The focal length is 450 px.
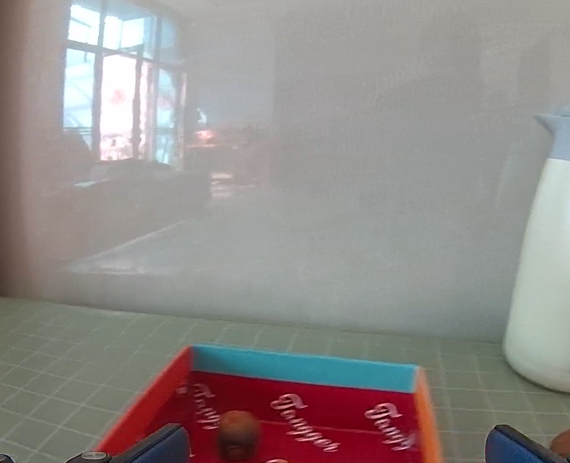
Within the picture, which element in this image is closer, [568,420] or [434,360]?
[568,420]

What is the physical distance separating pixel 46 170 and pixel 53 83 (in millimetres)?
123

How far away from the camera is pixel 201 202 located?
1.749ft

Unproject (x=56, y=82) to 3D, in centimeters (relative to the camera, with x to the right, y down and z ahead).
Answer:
(-31.8, -22.0, 55.4)

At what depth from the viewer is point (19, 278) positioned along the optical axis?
0.623 metres

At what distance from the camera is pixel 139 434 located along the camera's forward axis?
231mm

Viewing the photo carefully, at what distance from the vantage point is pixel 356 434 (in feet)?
0.960

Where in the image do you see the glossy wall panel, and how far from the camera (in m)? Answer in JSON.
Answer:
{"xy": [339, 142], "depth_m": 0.485}

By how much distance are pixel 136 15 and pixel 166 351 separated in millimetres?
412

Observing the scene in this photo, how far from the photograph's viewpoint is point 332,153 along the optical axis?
489mm

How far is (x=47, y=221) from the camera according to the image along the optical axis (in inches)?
23.30

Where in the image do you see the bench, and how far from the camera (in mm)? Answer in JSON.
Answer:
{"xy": [35, 360], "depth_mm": 393}

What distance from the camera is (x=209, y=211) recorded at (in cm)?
53.2

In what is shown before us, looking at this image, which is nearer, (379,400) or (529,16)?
(379,400)

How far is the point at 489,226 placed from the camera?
18.09 inches

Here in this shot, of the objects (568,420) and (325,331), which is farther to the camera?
(325,331)

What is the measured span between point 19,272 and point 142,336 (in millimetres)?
318

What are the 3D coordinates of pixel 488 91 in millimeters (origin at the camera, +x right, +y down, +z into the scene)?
(210, -158, 437)

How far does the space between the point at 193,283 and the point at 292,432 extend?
290 millimetres
